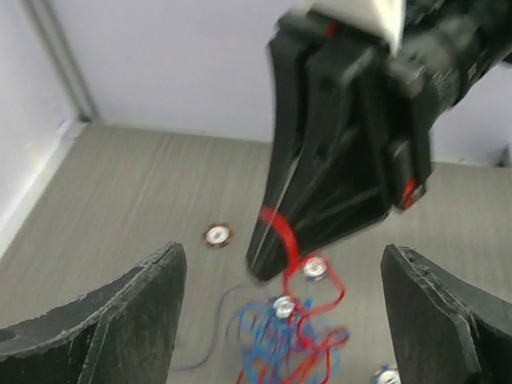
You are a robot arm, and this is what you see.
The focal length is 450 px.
**Question:** how far sideways is the blue-rimmed poker chip seen at (384, 379) from the tool tip
Reply in plain English.
**Answer:** The left-right offset of the blue-rimmed poker chip seen at (384, 379) with respect to the end effector is 10 cm right.

**Question:** camera to the blue-rimmed poker chip seen at (384, 379) distance pls
Reply in plain English.
**Answer:** The picture puts the blue-rimmed poker chip seen at (384, 379) at a depth of 50 cm.

